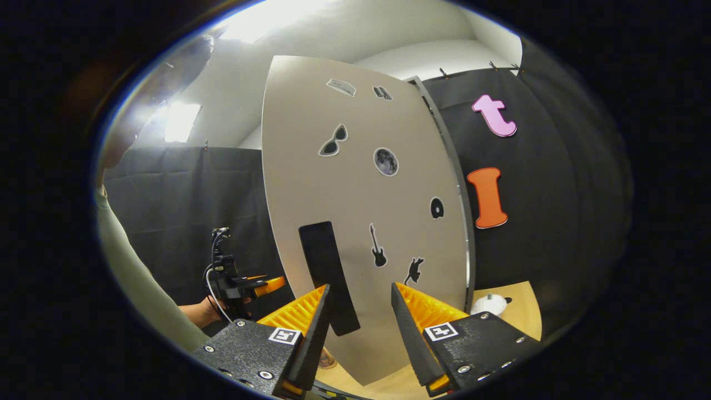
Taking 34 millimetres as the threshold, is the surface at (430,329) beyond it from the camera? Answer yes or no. yes
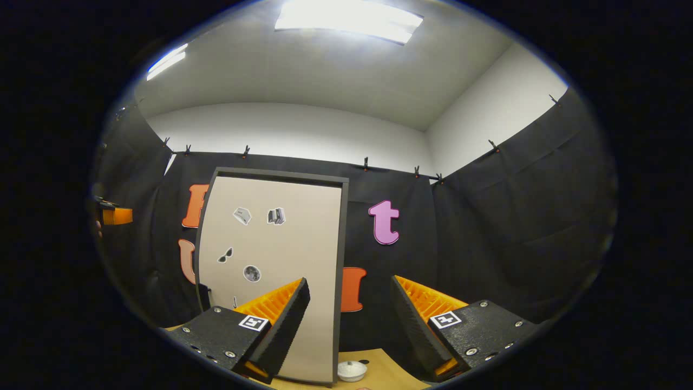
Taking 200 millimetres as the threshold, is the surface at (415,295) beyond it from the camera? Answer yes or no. no
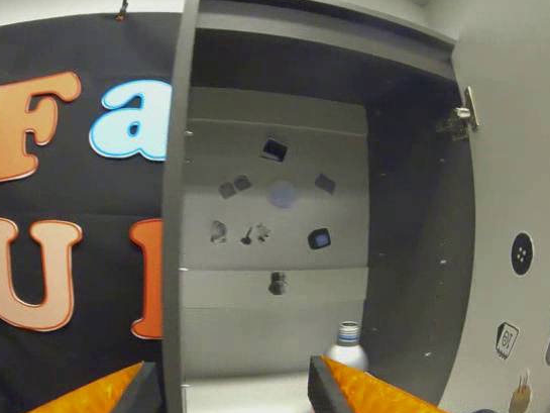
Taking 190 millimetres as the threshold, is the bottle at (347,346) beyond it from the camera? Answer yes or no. yes
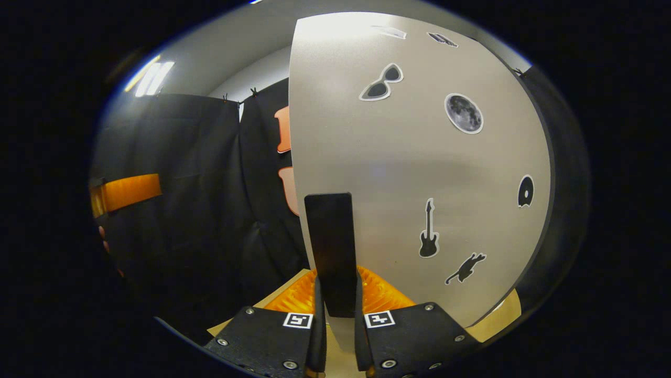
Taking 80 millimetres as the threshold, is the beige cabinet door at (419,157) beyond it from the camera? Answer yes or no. yes
